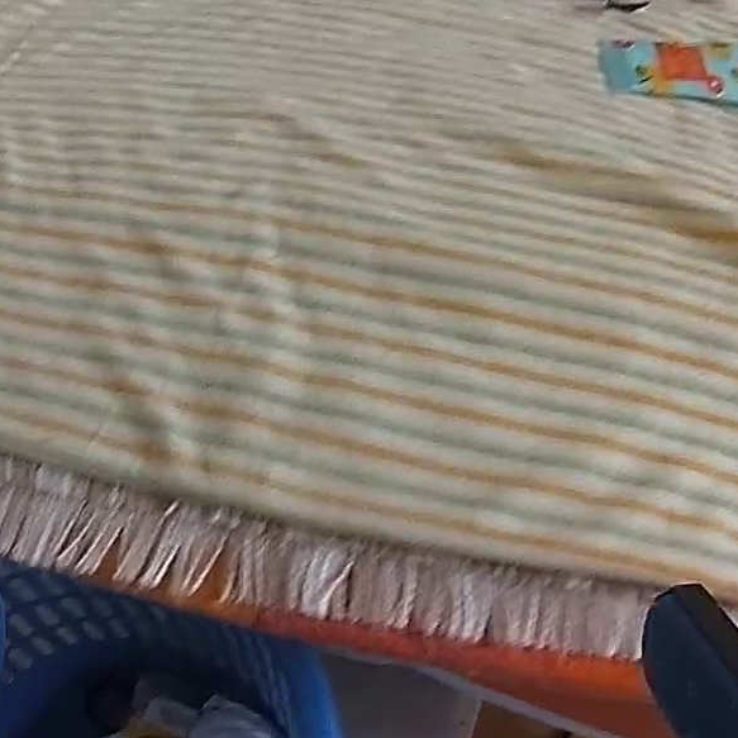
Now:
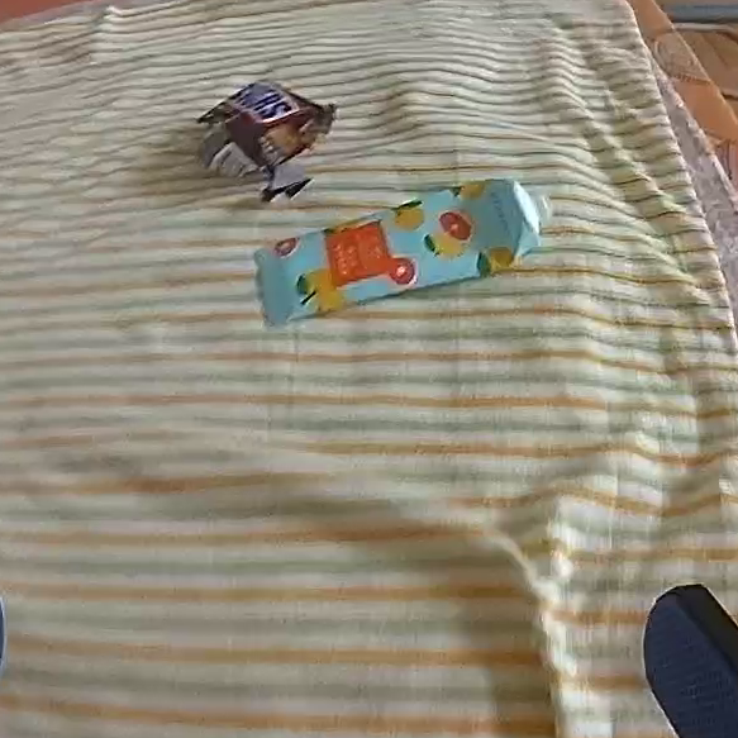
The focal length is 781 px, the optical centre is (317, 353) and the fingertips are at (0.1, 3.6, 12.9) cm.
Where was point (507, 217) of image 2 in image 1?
out of view
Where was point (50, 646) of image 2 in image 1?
[441, 253]
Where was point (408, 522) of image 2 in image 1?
out of view
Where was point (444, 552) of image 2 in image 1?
out of view
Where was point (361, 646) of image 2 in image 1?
[704, 305]
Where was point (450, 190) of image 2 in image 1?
out of view
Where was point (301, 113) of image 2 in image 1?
out of view
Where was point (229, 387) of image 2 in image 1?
[583, 118]
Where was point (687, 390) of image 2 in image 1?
out of view
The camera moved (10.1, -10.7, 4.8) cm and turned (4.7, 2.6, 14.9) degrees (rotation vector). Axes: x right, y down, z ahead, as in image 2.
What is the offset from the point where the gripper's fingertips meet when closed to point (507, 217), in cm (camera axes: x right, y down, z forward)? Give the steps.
Same point in image 1: out of view, so can't triangulate
Depth ≈ 27.4 cm
Right of the camera ≈ 6.9 cm
Down from the camera ≈ -4.9 cm
Offset = (right, down, depth) - fingertips = (6.9, -4.9, 27.4) - (0.1, 3.6, 12.9) = (6.8, -8.5, 14.5) cm
Between the fingers? no
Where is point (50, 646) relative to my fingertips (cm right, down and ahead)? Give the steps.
Same point in image 1: (441, 253)
Lens distortion: too large to triangulate
Depth ≈ 21.3 cm
Right of the camera ≈ -8.0 cm
Down from the camera ≈ 8.8 cm
Offset = (right, down, depth) - fingertips = (-8.0, 8.8, 21.3) - (0.1, 3.6, 12.9) = (-8.1, 5.2, 8.4) cm
Between the fingers? no
